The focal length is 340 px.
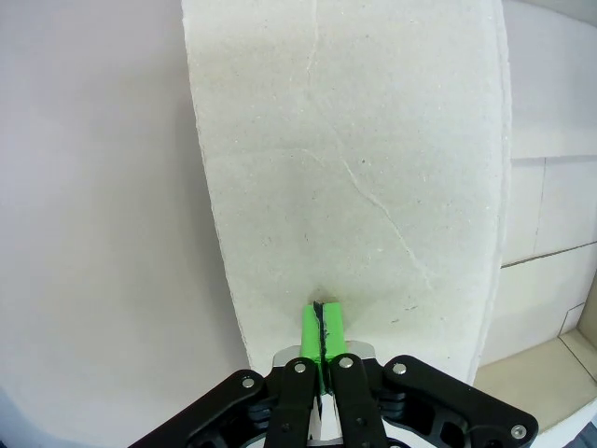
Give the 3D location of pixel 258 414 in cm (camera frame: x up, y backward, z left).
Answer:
(-5.9, -9.6, 1.2)

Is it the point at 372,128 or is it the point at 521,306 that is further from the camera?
the point at 521,306

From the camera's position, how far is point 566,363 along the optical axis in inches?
10.63

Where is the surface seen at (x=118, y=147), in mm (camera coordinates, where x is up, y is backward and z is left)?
(52, -193, 115)

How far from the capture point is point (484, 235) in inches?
5.18

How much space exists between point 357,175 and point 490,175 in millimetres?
57

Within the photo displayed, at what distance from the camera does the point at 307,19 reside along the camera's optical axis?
4.13 inches

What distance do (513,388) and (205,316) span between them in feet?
0.996

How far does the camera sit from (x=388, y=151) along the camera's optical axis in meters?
0.122

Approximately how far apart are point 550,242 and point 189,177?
1.016 feet

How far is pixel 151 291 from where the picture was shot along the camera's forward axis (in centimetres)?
23.3

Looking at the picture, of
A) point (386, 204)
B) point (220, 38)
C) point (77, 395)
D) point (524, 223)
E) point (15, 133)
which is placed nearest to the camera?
point (220, 38)

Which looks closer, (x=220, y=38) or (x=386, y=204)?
(x=220, y=38)

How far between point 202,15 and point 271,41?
2.8 cm

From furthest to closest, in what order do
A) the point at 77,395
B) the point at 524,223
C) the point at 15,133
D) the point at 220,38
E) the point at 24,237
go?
the point at 77,395 > the point at 524,223 > the point at 24,237 > the point at 15,133 > the point at 220,38

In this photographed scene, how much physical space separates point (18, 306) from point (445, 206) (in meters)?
0.343

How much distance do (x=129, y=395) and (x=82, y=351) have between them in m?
0.064

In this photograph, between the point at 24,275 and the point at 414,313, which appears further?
the point at 24,275

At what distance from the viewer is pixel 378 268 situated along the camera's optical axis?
14.0 centimetres

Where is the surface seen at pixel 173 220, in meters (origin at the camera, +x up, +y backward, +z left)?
(0.005, -0.214, 0.082)

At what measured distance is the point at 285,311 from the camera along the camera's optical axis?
15.0 centimetres

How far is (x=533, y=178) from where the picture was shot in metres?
0.225

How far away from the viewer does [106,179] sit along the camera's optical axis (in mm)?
199
